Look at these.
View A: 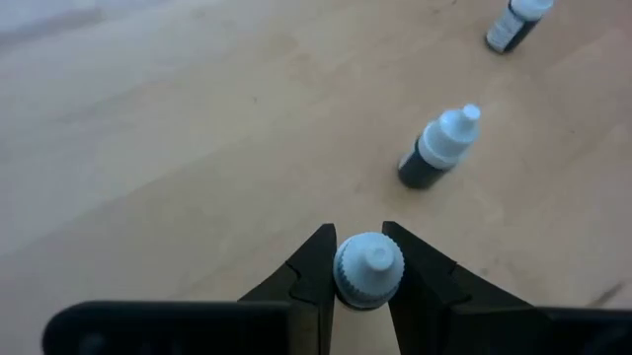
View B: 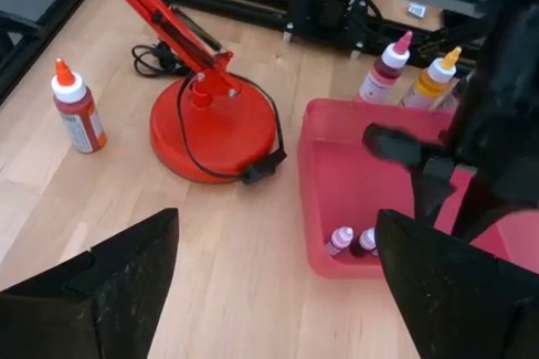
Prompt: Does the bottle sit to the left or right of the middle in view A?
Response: Right

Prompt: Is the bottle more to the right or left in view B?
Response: Left

